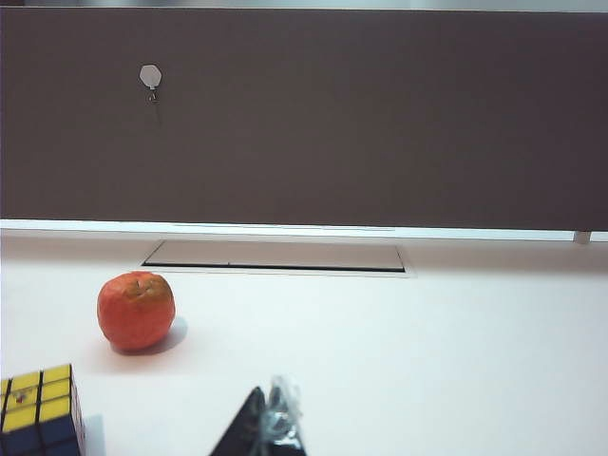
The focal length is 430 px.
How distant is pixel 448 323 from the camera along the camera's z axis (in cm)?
47.9

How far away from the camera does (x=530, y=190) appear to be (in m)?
0.679

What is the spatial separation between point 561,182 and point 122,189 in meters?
0.693

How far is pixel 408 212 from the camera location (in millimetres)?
698

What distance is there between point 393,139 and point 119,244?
0.458m

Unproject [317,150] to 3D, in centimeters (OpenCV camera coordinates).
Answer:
(1.3, -11.7, 66.5)

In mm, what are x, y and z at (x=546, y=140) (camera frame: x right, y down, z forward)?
(355, -129, 651)

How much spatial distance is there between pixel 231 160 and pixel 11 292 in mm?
337

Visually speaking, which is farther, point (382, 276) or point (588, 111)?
point (588, 111)

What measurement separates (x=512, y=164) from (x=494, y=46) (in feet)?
0.578

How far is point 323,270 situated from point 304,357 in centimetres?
19.9

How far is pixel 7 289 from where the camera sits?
21.36 inches

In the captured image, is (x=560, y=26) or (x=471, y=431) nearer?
(x=471, y=431)

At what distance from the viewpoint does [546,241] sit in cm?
71.7

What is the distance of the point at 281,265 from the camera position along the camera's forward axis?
614 millimetres

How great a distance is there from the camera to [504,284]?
22.38 inches

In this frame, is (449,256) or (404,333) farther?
(449,256)

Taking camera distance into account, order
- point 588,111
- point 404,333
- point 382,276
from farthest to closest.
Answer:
point 588,111 → point 382,276 → point 404,333

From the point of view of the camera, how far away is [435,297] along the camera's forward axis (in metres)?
0.533

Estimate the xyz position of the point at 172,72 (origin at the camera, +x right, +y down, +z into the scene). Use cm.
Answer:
(-20.0, -22.4, 63.1)

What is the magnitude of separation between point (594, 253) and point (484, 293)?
257 millimetres

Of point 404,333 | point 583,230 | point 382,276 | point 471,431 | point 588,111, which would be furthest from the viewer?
point 583,230

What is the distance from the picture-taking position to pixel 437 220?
702mm
